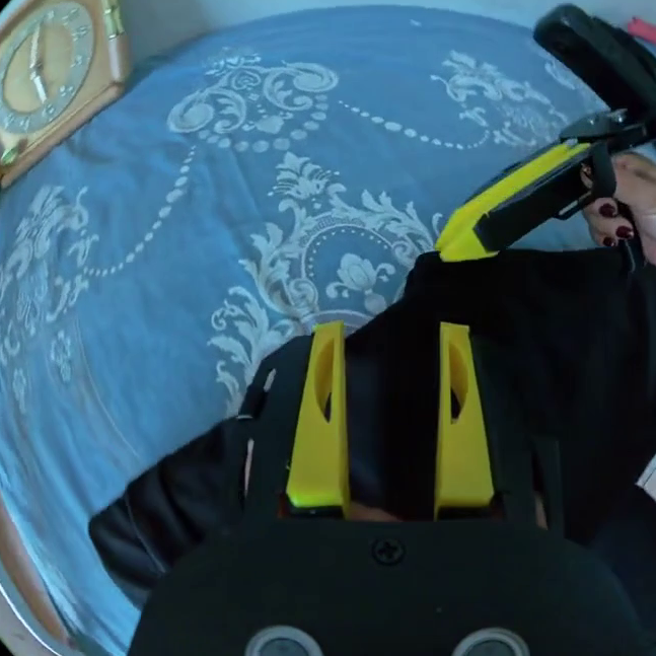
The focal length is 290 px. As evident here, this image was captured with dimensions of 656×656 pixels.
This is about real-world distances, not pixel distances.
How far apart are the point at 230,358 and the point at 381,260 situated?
211 mm

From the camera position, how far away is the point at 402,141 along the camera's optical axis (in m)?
0.381

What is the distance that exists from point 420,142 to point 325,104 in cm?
17.6

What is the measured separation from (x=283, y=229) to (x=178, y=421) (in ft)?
0.853

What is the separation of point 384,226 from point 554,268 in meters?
0.232

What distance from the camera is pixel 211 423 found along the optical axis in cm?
30.3

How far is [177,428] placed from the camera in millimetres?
304

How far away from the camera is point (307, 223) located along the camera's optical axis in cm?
35.1

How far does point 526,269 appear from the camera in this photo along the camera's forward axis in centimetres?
28.7

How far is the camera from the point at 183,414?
1.007 feet

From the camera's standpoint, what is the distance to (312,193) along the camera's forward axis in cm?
36.1

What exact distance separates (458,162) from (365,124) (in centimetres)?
16.3

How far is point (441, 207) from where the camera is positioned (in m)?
0.352

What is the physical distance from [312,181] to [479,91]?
44.3 cm

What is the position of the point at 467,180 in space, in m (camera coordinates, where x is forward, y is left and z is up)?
(0.362, -0.201, 0.227)

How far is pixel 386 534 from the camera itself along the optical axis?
0.048 m

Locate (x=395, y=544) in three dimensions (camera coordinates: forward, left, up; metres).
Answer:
(0.046, -0.012, -0.044)

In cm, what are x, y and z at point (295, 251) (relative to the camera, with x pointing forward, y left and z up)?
(34.3, 4.1, 9.2)
